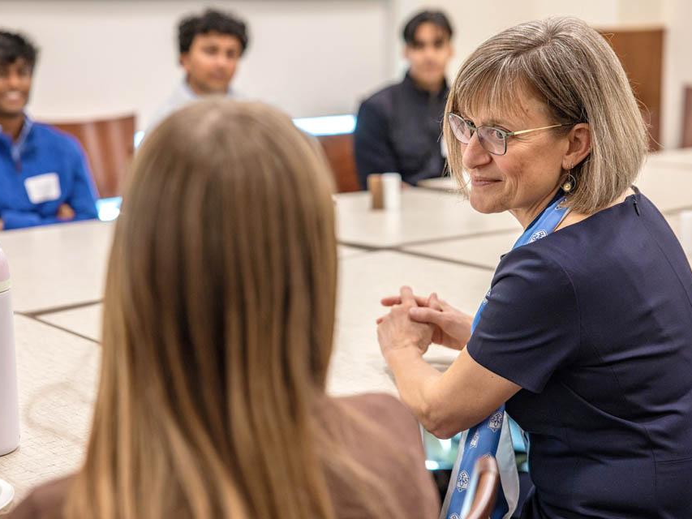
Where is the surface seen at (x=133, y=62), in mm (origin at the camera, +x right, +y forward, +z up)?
(-1085, 4763, 1009)

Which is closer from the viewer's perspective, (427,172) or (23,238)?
(23,238)

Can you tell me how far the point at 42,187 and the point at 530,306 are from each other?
252 centimetres

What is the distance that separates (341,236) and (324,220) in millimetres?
2023

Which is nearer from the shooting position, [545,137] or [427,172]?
[545,137]

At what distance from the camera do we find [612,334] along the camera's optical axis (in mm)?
1236

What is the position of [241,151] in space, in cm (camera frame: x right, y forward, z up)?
(-8, 70, 8)

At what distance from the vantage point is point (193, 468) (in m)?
0.70

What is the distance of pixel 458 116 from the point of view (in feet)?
4.84

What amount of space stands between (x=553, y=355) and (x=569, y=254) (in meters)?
0.14

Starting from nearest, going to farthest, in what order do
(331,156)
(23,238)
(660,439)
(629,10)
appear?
(660,439), (23,238), (331,156), (629,10)

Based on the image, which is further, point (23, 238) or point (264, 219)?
point (23, 238)

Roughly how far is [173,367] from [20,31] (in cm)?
397

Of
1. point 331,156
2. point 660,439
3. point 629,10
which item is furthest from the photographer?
point 629,10

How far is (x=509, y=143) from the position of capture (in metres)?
1.39

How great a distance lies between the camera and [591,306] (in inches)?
48.0

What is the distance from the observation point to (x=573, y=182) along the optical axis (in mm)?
1363

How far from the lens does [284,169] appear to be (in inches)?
28.1

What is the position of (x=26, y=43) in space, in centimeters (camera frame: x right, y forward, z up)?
(-115, 337, 78)

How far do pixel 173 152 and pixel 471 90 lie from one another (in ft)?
2.59

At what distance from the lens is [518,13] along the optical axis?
605 cm

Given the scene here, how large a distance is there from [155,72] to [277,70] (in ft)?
2.37

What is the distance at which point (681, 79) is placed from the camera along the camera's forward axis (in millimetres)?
6081
